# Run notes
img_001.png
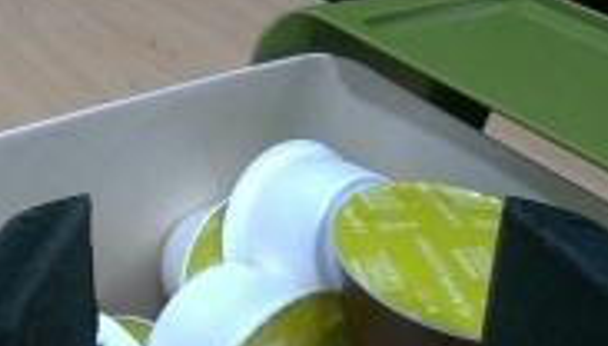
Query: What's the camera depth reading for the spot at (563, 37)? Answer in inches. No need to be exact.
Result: 10
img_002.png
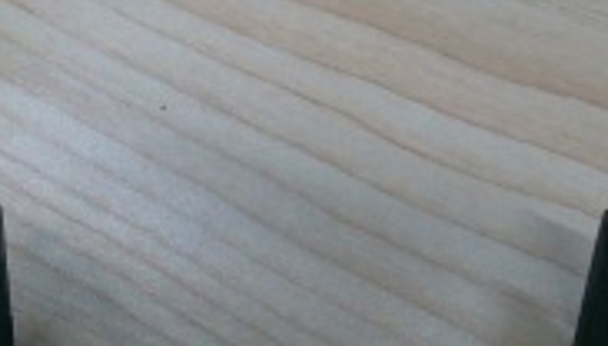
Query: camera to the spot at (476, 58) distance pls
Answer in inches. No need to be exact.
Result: 5
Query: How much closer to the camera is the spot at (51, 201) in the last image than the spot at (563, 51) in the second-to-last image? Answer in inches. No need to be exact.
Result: 6
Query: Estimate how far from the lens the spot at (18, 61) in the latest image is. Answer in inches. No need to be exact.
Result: 5
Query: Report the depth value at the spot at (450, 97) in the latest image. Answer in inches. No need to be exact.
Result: 5
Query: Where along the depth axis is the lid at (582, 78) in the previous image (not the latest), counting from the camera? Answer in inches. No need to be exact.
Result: 9
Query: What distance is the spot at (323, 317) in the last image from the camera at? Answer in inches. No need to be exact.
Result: 4
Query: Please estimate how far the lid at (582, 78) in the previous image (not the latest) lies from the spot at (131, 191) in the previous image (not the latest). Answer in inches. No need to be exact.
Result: 5
